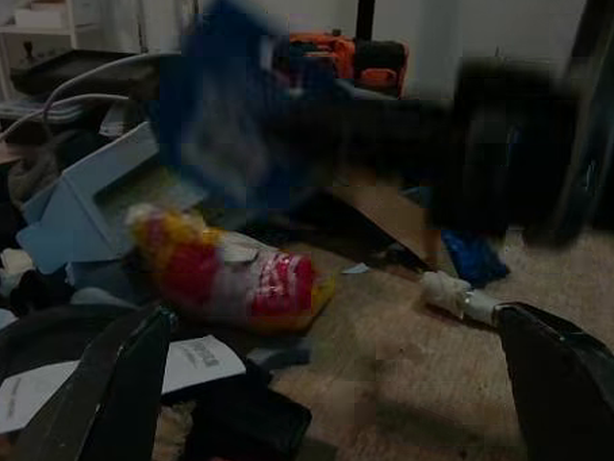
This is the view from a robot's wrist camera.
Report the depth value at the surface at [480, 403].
About 27.1 cm
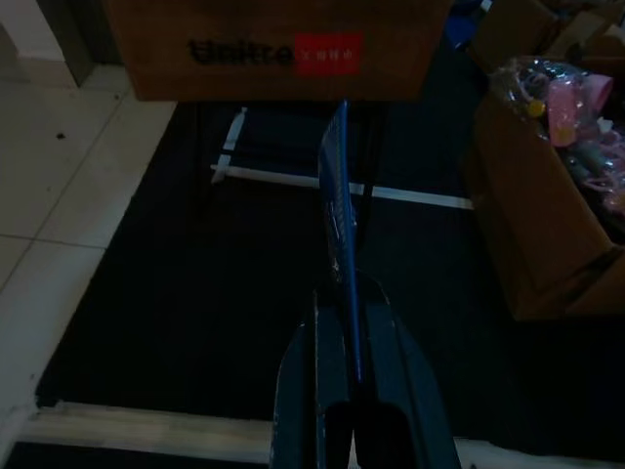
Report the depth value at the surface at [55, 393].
About 70.1 cm
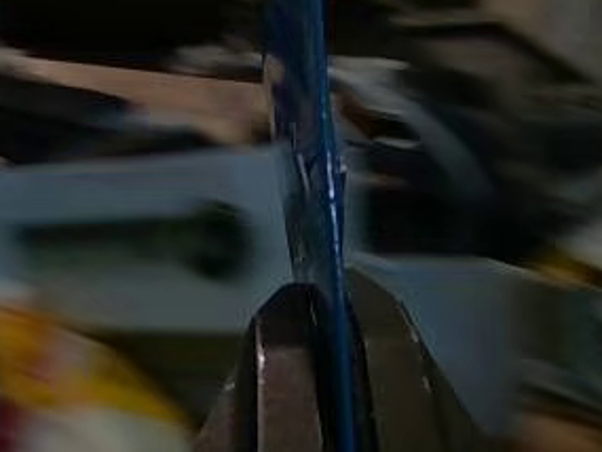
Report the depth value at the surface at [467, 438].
About 7.9 cm
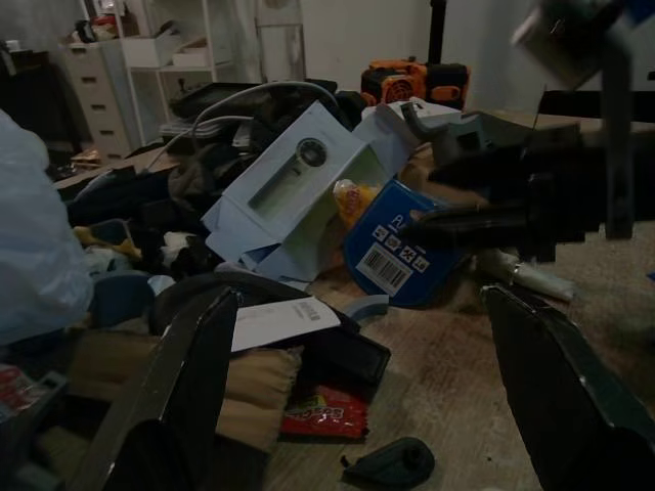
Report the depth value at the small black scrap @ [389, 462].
About 18.9 cm
